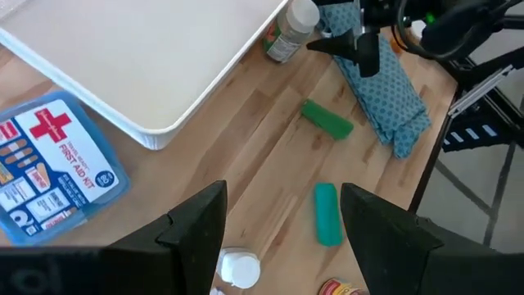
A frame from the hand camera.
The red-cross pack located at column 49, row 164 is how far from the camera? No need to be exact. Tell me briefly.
31 cm.
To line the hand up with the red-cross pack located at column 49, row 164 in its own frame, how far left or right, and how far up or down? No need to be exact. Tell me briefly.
Shift 26 cm left and 7 cm down.
